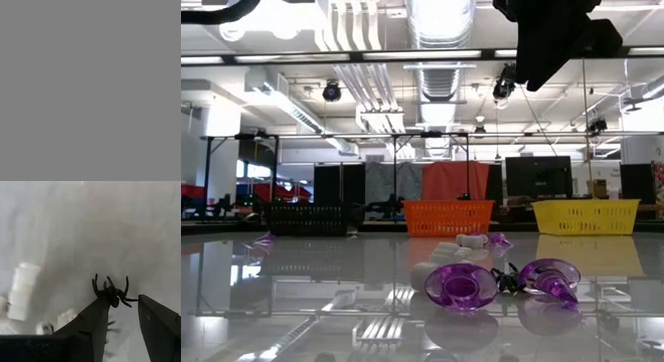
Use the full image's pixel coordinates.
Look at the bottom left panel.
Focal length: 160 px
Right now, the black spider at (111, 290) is 2.5 cm from the gripper tips.
